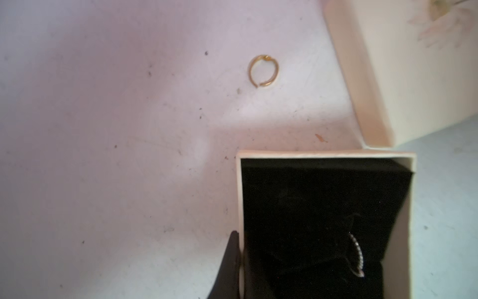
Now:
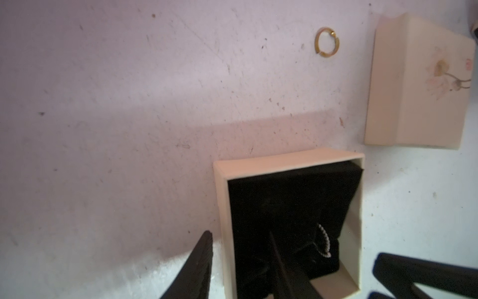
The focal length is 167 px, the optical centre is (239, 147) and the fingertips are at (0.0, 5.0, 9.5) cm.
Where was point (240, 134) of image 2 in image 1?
[211, 201]
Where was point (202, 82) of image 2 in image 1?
[163, 174]
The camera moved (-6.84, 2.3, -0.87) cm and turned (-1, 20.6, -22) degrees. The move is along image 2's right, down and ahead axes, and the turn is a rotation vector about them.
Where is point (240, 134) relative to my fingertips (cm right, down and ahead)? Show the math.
Same point in image 1: (211, 201)
Lens distortion: small
Corrected for the turn = (211, 201) rotated by (1, -20.6, 22) degrees = (122, 177)
Parallax in x = 122 - 240 = -118 px
Pixels from centre = 122 - 239 = -117 px
Depth = (focal length * move right - pixels from centre * move ahead) / parallax = (167 * (-6.84) - (-117) * (-0.87)) / (-118) = (-1142.28 - 101.79) / (-118) = -1244.07 / (-118) = 10.5 cm
Right of the camera = (x - centre x) * depth / focal length = (240 - 239) * 10.5 / 167 = 0.1 cm
Down from the camera = (y - centre y) * depth / focal length = (134 - 147) * 10.5 / 167 = -0.8 cm
Offset = (right, down, depth) - fingertips = (0.1, -0.8, 10.5) - (0.0, 5.0, 9.5) = (0.1, -5.8, 1.0) cm
Is that point where the fingertips would close? no
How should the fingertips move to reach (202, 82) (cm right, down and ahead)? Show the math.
Same point in image 1: (163, 174)
Lens distortion: small
Corrected for the turn = (163, 174) rotated by (1, -20.6, 22) degrees = (67, 125)
Parallax in x = 67 - 202 = -135 px
Pixels from centre = 67 - 239 = -172 px
Depth = (focal length * move right - pixels from centre * move ahead) / parallax = (167 * (-6.84) - (-172) * (-0.87)) / (-135) = (-1142.28 - 149.64) / (-135) = -1291.92 / (-135) = 9.6 cm
Right of the camera: about -2.1 cm
Down from the camera: about -3.5 cm
Offset = (right, down, depth) - fingertips = (-2.1, -3.5, 9.6) - (0.0, 5.0, 9.5) = (-2.1, -8.5, 0.1) cm
Is that point where the fingertips would close? no
